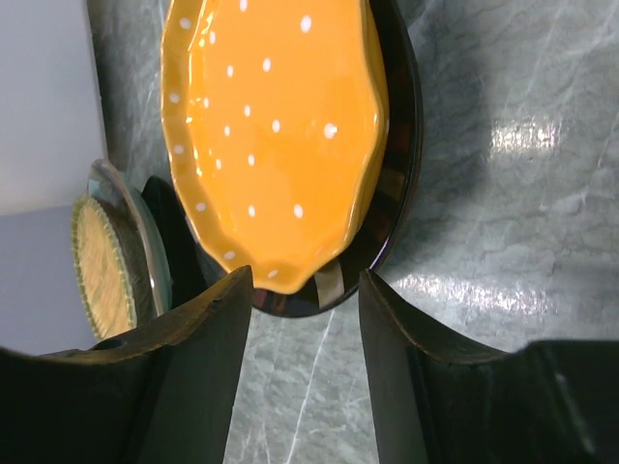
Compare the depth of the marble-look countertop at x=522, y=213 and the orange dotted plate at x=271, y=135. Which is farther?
The orange dotted plate
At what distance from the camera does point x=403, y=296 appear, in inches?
Roughly 8.3 in
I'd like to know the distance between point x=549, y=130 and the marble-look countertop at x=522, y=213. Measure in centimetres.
Roughly 3.5 cm
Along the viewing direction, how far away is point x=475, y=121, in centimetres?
Roughly 17.0 cm
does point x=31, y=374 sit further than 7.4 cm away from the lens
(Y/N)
N
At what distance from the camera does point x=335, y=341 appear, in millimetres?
Roughly 257 mm
